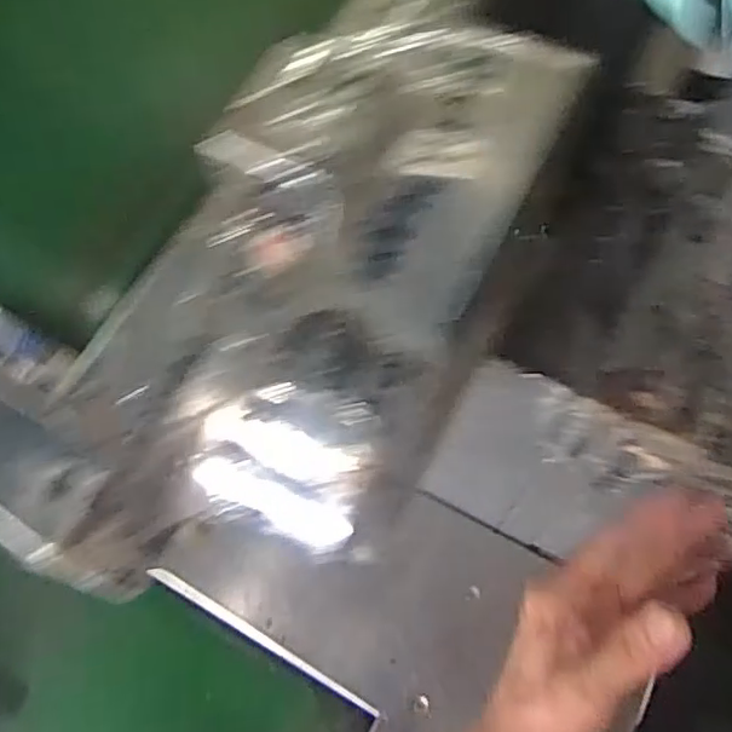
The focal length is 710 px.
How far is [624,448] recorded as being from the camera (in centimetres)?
52.8

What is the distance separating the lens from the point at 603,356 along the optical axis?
1.700ft

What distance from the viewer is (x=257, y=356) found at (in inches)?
10.59

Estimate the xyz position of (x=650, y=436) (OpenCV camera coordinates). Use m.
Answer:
(0.190, 0.044, 0.497)

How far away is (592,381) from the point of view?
50.2cm

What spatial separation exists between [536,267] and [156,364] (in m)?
0.323

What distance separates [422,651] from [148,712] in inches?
12.47

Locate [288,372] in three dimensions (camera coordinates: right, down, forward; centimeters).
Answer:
(-3.0, 0.1, 26.7)

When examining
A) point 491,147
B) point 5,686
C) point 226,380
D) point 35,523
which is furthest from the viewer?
point 5,686

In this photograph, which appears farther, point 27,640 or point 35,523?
point 27,640

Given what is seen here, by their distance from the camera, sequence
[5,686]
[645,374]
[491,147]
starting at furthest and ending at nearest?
[5,686] > [645,374] > [491,147]

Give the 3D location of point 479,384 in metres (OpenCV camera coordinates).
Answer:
(0.129, 0.017, 0.835)

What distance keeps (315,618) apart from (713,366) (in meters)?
0.530

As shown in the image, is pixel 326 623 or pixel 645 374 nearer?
pixel 645 374

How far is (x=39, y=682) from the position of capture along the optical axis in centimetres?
81.4

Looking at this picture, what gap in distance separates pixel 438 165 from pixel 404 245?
4.2 centimetres

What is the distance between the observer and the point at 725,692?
153.5 centimetres

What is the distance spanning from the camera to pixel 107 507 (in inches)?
9.76

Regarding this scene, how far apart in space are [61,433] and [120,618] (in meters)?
0.651

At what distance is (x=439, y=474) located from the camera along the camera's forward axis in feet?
2.844

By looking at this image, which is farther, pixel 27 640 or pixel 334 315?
pixel 27 640

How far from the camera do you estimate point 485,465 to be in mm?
850

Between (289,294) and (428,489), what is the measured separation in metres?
0.630
